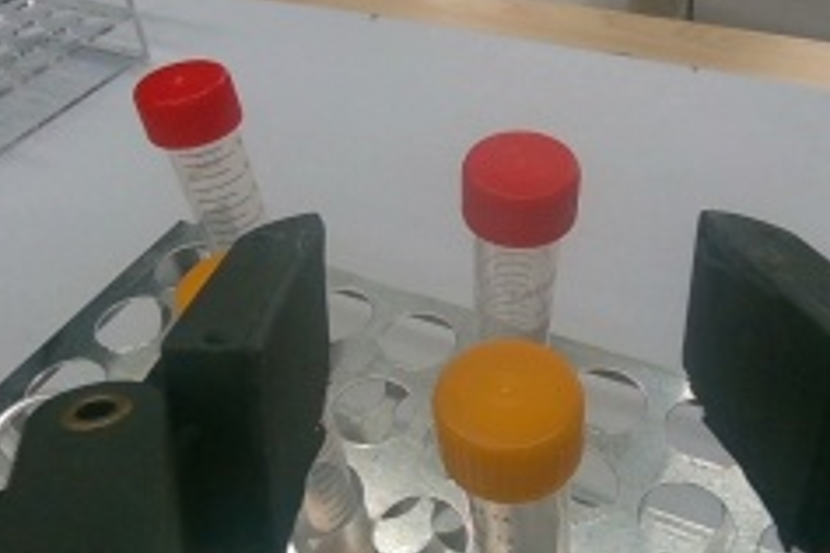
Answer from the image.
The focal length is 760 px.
Operator: How wide do my fingers need to spread to hold the red cap located at [520, 173]?
Robot: 1.9 centimeters
